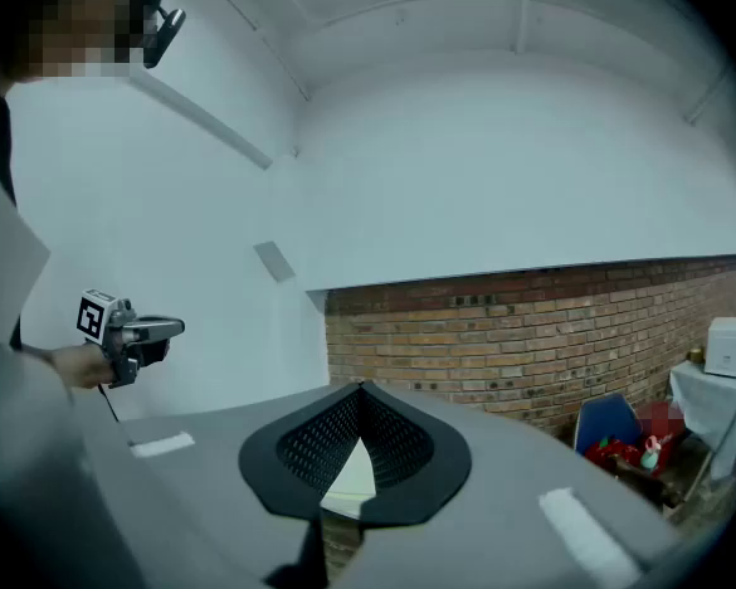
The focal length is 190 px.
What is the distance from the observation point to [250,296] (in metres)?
0.821

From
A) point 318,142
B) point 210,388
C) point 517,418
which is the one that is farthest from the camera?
point 318,142

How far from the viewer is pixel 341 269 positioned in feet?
2.954

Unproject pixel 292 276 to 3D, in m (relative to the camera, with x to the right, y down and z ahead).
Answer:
(-0.388, -0.094, 0.933)

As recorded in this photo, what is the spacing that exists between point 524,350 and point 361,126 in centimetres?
148.5

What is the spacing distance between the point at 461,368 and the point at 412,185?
0.895 m

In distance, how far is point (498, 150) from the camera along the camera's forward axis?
67.0cm

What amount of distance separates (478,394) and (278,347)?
105.0 cm

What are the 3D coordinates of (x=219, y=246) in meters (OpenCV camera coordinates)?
(-0.638, -0.210, 0.681)

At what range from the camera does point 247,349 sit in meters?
0.772

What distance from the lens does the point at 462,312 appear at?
0.853 meters

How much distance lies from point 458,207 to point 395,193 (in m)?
0.293

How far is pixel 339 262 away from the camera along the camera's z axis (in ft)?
2.971

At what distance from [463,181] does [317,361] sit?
1.165 meters

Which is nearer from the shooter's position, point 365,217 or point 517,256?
point 517,256

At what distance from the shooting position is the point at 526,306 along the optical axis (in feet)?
2.461

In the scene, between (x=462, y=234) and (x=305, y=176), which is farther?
(x=305, y=176)

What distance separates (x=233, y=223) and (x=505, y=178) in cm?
125.2

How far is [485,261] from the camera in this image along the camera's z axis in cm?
69.6

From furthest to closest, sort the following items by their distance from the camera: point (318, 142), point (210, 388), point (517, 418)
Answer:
point (318, 142) → point (517, 418) → point (210, 388)

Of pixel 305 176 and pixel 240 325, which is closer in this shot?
pixel 240 325

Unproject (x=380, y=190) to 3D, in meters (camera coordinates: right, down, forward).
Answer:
(0.062, -0.502, 0.851)

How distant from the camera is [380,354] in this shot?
38.31 inches
